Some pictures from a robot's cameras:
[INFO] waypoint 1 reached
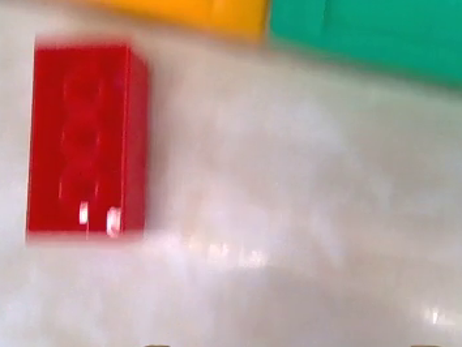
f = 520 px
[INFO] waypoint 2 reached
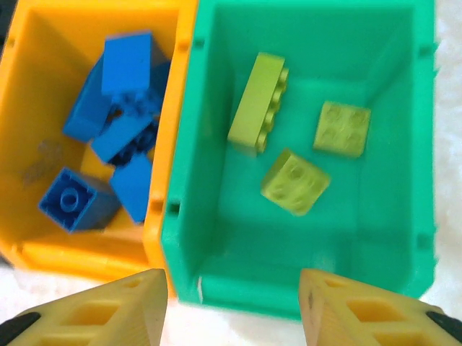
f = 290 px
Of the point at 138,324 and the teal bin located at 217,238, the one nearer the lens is the point at 138,324.
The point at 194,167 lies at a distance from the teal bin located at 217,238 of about 79 mm.
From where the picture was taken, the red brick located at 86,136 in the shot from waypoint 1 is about 168 mm away.
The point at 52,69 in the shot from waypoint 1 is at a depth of 171 mm.
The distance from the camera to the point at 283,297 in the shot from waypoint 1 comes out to 175 mm.
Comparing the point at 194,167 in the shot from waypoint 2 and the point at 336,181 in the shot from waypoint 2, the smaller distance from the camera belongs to the point at 194,167 in the shot from waypoint 2.
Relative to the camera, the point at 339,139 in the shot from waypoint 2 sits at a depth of 191 mm.
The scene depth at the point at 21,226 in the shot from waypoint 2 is 190 mm.
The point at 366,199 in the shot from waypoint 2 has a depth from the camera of 181 mm.
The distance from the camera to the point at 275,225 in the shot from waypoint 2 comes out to 204 mm.
